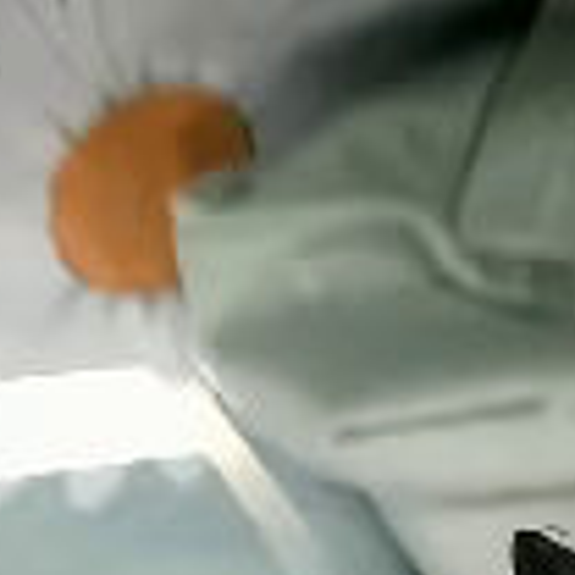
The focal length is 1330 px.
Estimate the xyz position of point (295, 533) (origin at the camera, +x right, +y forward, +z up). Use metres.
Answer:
(0.002, 0.271, -0.051)

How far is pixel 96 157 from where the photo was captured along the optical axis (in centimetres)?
20.8

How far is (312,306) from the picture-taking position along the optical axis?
24.7 centimetres

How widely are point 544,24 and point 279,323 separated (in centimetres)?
7.4

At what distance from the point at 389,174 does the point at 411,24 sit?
0.087 ft

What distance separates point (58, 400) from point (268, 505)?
0.058 m

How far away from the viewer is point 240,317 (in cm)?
23.7

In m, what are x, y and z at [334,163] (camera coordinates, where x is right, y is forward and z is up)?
(0.008, 0.233, 0.022)

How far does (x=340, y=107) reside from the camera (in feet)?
0.760

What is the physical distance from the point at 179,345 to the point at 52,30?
0.203 ft

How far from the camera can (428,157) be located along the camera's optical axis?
24.6cm

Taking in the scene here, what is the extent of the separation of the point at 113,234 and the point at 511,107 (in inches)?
3.24

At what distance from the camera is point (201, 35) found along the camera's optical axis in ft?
0.691

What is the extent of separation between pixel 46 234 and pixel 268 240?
41 mm

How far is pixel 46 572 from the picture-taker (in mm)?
239

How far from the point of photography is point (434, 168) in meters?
0.248

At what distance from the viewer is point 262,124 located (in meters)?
0.224

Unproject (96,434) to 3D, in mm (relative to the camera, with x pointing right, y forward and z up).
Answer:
(-33, 232, -26)
